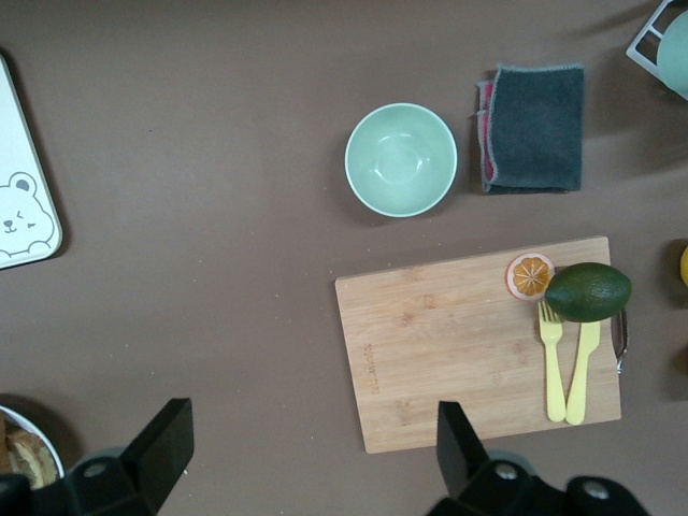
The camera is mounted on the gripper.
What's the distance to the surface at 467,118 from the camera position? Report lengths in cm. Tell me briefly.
Looks like 48.7 cm.

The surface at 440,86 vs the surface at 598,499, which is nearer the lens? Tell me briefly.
The closer one is the surface at 598,499.

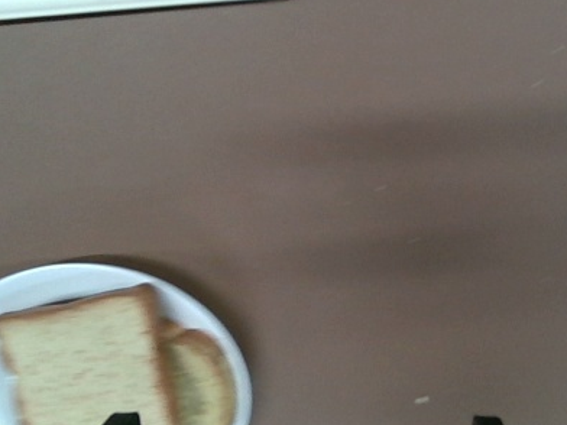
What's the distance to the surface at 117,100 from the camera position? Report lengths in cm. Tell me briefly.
Looks like 39.4 cm.

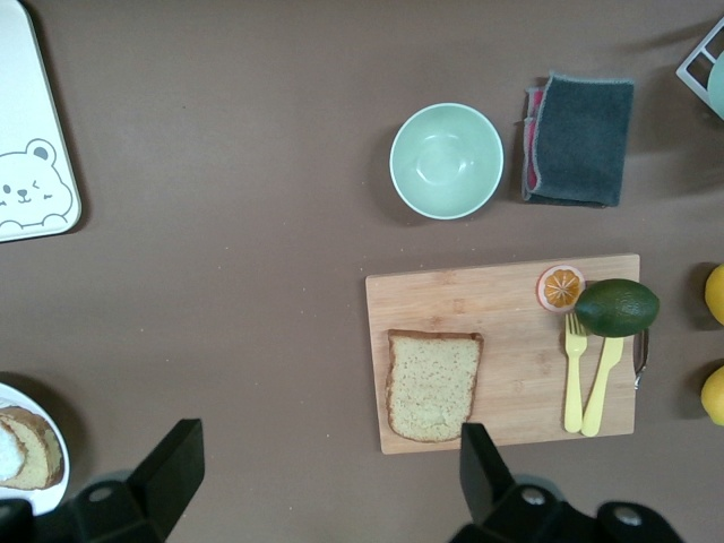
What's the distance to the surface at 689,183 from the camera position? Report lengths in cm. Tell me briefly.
Looks like 51.4 cm.

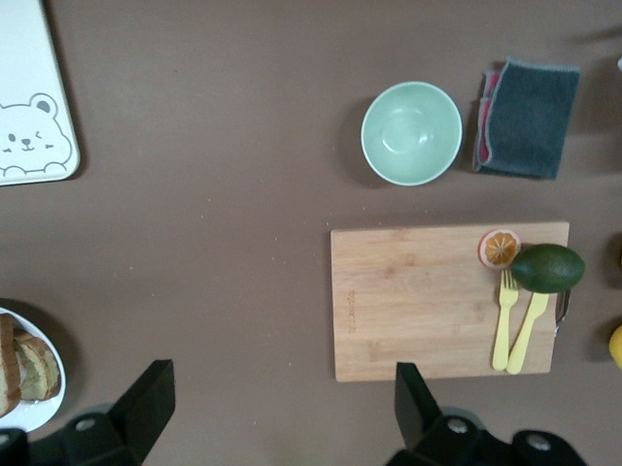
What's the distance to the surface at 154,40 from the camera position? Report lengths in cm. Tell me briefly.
Looks like 47.3 cm.

